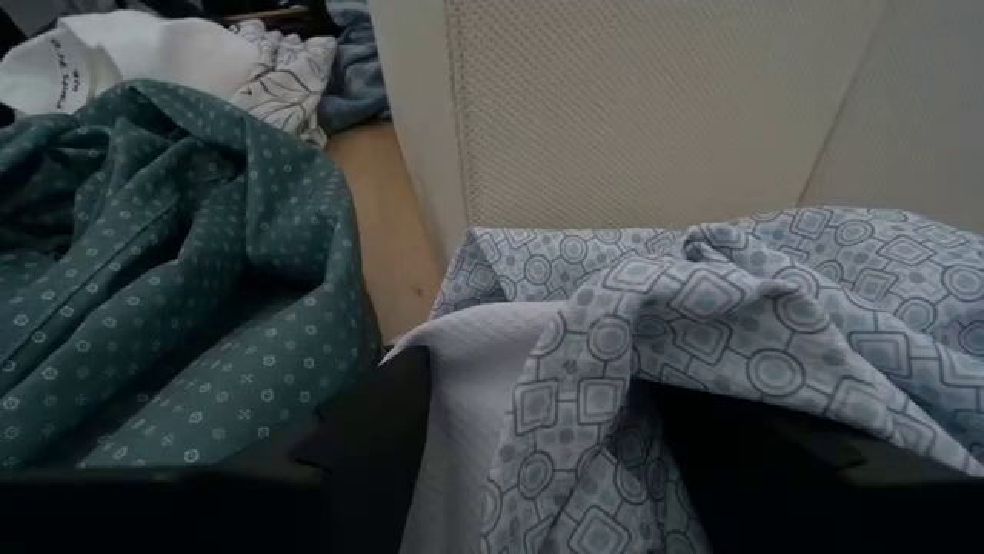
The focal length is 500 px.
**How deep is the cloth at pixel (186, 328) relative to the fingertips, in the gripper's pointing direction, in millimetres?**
68

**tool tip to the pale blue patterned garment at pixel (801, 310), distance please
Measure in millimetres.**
54

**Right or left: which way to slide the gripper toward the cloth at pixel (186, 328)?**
left

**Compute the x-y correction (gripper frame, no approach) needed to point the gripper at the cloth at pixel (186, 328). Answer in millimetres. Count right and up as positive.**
(-126, -26)

